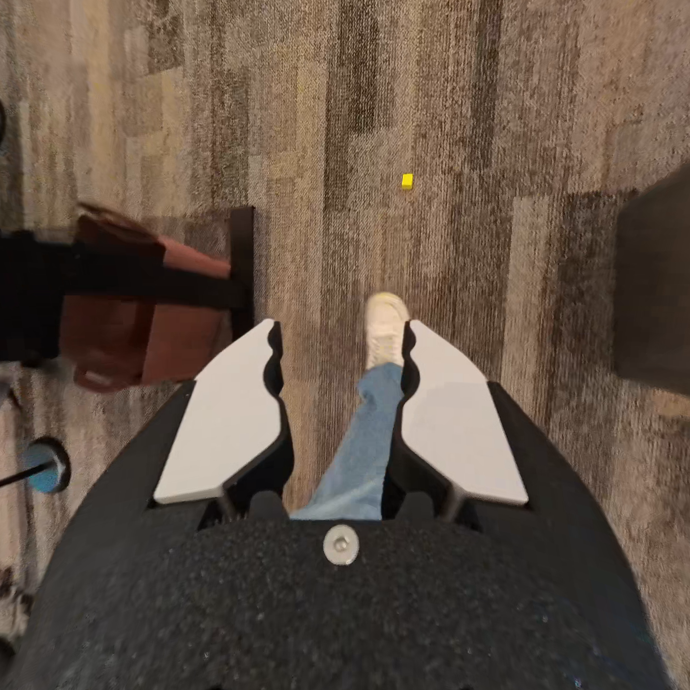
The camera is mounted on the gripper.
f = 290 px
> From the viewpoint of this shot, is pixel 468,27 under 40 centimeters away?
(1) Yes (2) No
2
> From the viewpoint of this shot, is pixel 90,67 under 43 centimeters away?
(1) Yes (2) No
2
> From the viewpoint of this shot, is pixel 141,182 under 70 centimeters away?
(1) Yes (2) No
2
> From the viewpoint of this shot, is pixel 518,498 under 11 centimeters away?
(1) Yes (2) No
1
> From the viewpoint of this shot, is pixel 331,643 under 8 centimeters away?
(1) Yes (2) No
1
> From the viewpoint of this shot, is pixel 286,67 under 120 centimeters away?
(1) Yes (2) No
1
